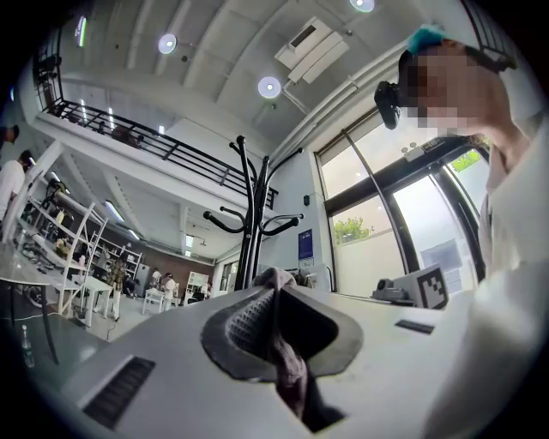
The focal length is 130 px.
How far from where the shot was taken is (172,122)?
262.0cm

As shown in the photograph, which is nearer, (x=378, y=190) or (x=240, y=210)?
(x=378, y=190)

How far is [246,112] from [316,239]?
162.73 inches

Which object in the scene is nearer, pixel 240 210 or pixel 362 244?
pixel 362 244

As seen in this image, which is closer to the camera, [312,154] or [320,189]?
[320,189]

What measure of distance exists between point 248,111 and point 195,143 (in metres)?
2.005

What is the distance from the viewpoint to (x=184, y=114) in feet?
7.988

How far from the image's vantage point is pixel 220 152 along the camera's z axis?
110.39 inches

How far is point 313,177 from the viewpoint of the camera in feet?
7.739

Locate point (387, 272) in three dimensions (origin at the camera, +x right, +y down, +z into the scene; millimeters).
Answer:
(1306, 597, 1168)

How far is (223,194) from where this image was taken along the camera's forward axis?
2095mm

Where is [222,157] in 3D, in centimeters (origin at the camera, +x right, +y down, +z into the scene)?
(-126.4, -153.8, 278.8)

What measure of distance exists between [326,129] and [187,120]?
139.28 inches

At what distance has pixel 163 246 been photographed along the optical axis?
4.632 m

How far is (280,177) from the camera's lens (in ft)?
11.328

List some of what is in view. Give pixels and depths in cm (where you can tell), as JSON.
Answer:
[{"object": "coat rack", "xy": [253, 225], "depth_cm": 34.2}, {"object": "cloth", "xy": [287, 364]}]

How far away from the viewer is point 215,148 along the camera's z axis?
275.6cm

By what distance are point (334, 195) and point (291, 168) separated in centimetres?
154.2
